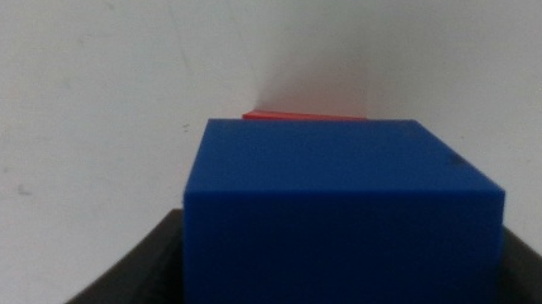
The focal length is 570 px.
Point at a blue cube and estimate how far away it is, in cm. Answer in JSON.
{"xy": [345, 215], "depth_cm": 10.1}
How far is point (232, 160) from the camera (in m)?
0.124
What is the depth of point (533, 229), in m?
0.247
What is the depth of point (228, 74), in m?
0.239
